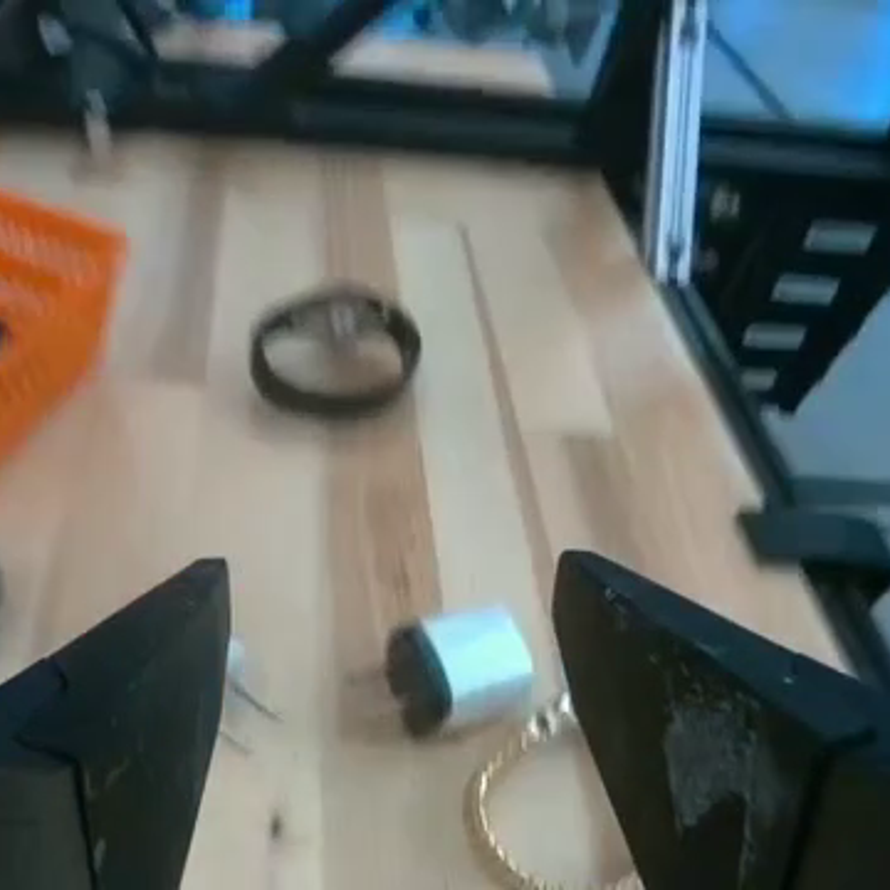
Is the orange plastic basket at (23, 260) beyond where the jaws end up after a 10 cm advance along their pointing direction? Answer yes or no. Yes
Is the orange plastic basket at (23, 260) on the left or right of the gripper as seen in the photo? Left
